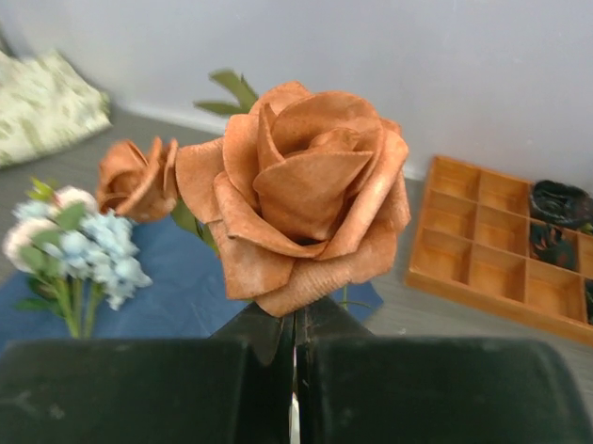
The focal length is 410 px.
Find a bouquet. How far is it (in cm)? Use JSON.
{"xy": [68, 245], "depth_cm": 54.9}
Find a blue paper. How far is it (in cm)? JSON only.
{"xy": [182, 308], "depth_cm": 58.9}
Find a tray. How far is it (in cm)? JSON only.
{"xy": [475, 267], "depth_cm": 65.8}
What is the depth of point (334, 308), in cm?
9.8
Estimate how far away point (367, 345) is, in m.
0.04
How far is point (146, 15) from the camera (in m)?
0.67
